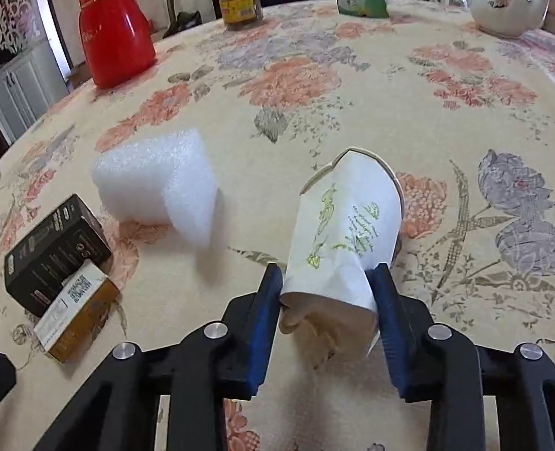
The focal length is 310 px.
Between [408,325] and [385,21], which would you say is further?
[385,21]

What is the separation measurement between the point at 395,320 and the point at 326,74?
0.311 metres

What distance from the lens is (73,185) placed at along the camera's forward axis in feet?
0.908

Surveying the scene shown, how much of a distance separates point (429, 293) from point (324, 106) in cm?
20.1

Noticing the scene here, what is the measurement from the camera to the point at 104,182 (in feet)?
0.617

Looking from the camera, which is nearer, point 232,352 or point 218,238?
point 232,352

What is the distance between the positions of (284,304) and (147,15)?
4.113m

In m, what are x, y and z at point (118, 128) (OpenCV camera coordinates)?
(-0.204, -0.115, 0.340)

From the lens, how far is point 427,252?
15.4cm

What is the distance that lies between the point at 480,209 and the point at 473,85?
19.7 centimetres

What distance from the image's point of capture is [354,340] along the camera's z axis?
0.115 metres

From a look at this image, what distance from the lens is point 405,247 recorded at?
160mm

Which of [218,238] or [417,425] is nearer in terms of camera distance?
[417,425]

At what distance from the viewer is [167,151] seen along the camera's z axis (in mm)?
179

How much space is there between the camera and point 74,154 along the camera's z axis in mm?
327

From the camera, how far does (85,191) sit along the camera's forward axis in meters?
0.262

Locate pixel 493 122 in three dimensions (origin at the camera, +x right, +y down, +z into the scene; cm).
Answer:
(19.1, -9.1, 21.6)
